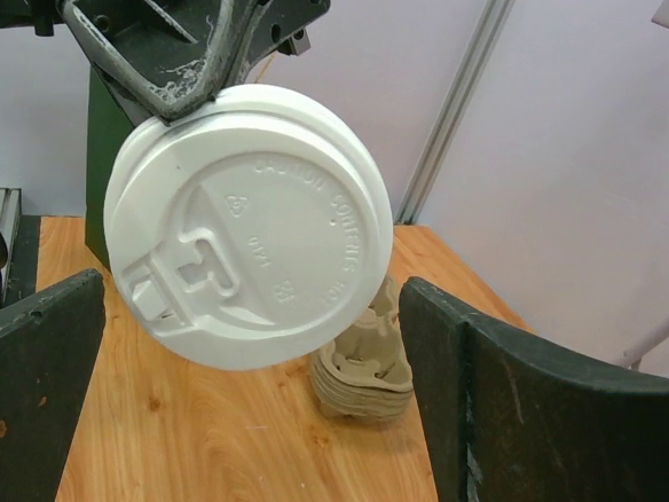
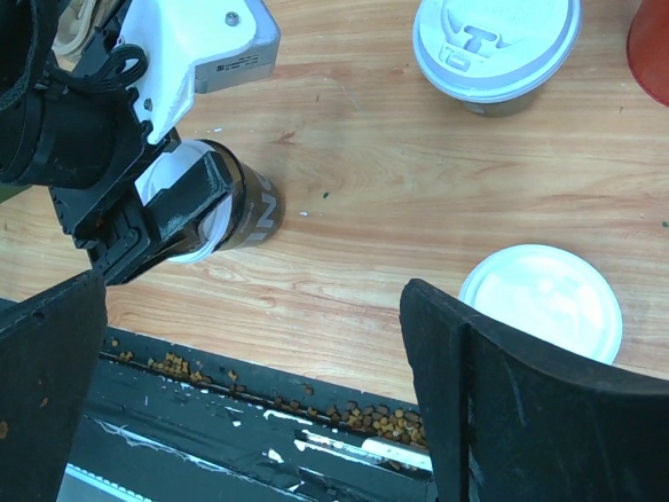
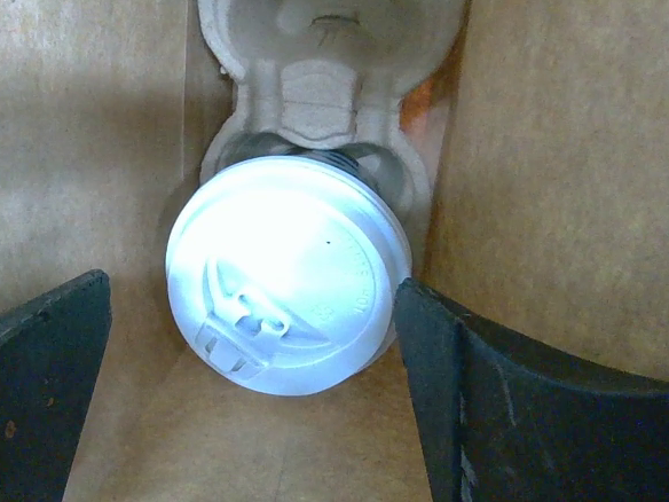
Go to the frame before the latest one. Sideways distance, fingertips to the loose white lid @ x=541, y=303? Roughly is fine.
right: 177 mm

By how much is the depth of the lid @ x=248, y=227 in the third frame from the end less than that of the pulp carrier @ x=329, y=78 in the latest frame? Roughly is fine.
69 mm

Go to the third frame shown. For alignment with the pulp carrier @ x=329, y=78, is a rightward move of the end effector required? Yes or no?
yes

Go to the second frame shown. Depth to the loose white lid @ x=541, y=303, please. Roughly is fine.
310 mm

